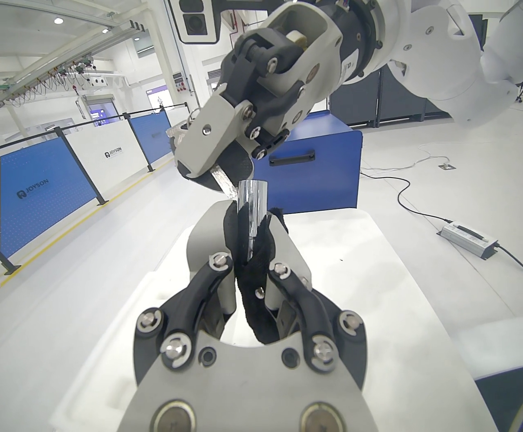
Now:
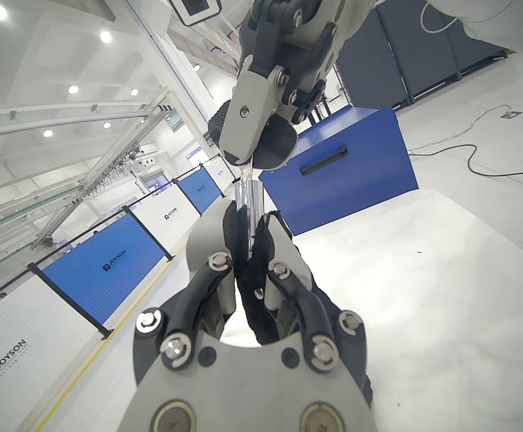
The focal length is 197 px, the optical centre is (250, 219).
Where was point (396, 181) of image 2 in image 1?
[342, 195]
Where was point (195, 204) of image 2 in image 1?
[145, 150]
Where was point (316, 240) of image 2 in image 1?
hidden
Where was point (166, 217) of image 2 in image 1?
[106, 154]
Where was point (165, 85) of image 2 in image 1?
[145, 1]
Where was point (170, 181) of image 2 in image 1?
[121, 115]
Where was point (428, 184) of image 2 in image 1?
[363, 203]
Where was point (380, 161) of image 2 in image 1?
[337, 175]
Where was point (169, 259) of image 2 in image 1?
[100, 203]
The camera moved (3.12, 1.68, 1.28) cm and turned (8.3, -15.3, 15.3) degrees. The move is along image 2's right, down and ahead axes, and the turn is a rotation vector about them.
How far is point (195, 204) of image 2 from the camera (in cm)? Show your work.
Same point in image 1: (145, 150)
Lens distortion: small
Without the rotation = (145, 150) rotated by (-8.3, 15.3, -15.3) degrees = (198, 205)
Parallax in x = 198 - 195 = 3 px, too small to triangulate
Estimated depth ≈ 473.3 cm
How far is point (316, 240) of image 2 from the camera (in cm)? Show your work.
Same point in image 1: hidden, so can't triangulate
Estimated depth ≈ 55.6 cm
